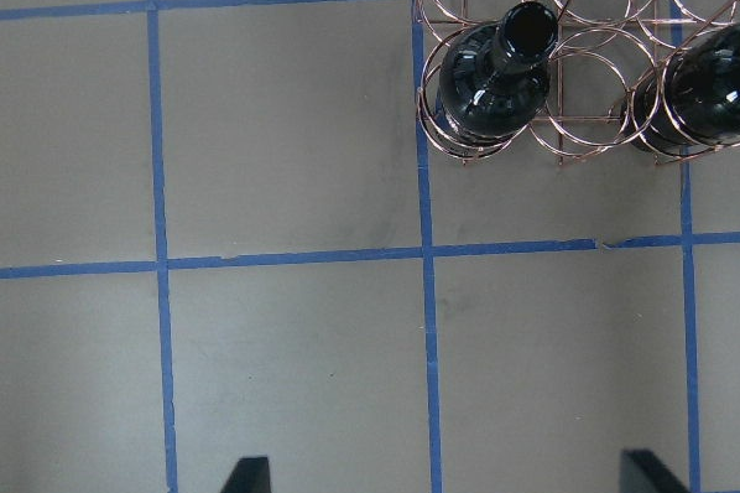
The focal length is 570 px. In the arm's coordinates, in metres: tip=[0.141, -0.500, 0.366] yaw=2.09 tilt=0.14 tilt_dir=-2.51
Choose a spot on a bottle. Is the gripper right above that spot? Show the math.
Bottle: at (493, 89)
Where the gripper would land: (420, 334)
Gap right in the image ≈ 0.042 m
Gap up in the image ≈ 0.162 m
Image right, in the arm's axes = (cos(yaw), sin(yaw)) = (cos(2.09), sin(2.09)) = (-0.496, 0.868)
Image up, in the arm's axes = (-sin(yaw), cos(yaw)) = (-0.868, -0.496)
Move = gap right × image right + gap up × image up = 0.042 × (-0.496, 0.868) + 0.162 × (-0.868, -0.496) = (-0.161, -0.044) m
New position = tip + move = (0.141, -0.500) + (-0.161, -0.044) = (-0.020, -0.544) m
Distance to move = √((-0.161)² + (-0.044)²) = 0.167 m
Lined up (within 0.02 m)? 0.167 ≥ 0.02, so no
